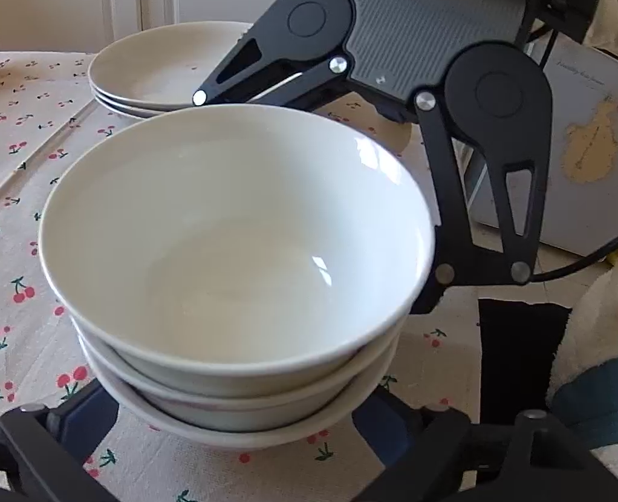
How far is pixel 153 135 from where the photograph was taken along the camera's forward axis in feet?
0.494

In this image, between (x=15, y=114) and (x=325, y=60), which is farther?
(x=15, y=114)

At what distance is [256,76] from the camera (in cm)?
19.1

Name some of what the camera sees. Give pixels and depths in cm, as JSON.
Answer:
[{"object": "plates", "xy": [163, 74], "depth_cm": 36.0}]

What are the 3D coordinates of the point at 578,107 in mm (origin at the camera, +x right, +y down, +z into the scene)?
(647, -337, 886)

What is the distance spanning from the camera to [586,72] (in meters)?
0.824

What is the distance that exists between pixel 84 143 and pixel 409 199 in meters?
0.259

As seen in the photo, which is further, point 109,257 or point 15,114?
point 15,114

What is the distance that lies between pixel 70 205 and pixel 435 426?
118mm

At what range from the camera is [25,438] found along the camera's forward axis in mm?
72

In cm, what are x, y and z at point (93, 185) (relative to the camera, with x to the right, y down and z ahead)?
(-6.9, -2.2, 13.3)

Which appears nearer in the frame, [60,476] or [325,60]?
[60,476]

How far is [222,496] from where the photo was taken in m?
0.148

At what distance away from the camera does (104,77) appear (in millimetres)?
302

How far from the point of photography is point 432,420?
10.1 cm

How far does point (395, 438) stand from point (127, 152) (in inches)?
4.91

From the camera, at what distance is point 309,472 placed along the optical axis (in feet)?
0.526

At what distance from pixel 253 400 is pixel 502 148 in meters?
0.118
